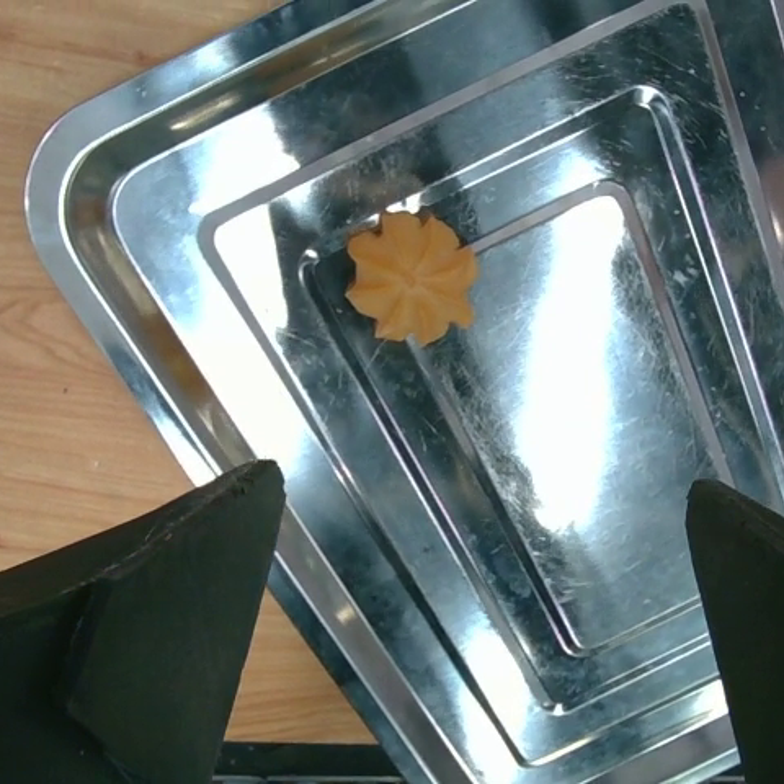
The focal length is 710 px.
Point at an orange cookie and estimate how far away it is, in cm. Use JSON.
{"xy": [418, 273], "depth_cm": 22.8}
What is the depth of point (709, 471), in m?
0.277
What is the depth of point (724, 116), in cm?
23.2
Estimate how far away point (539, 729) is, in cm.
30.8
